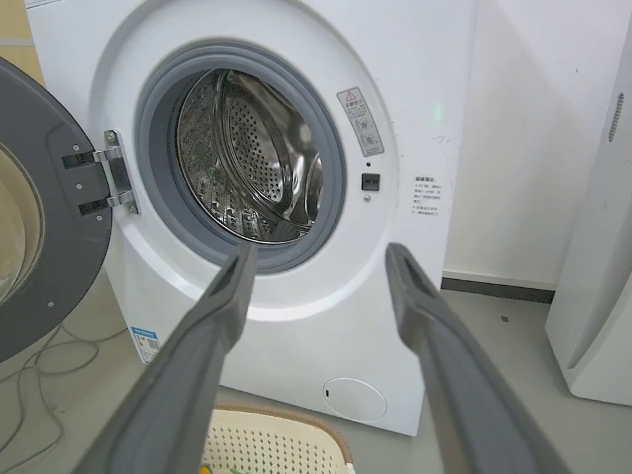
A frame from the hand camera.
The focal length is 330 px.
Need to know if pixel (604, 25) is further from the camera than pixel (407, 101). Write 1 for yes and 0 for no.
Answer:
1
Say the depth of pixel (557, 38). Round it. Answer in a sentence.
Answer:
Its depth is about 66 cm.
depth of pixel (528, 350)
Round it. Tell me briefly.
Answer:
75 cm, roughly.
What's the camera depth reading for pixel (114, 188)? Round it. Tell me briefly.
Answer:
Roughly 51 cm.
I need the actual distance from pixel (298, 334) to pixel (557, 38), not the on-screen one. Round it. Answer in a sentence.
Answer:
It's about 80 cm.
Pixel (298, 334) — depth? Round it. Answer in a sentence.
Answer:
I'd say 53 cm.
What depth does the camera see pixel (62, 228) at? Round it. Tell me briefly.
Answer:
47 cm.
Between pixel (528, 350) and pixel (604, 25), what's the distance? Round it. Tell me briefly.
Answer:
Close to 72 cm.
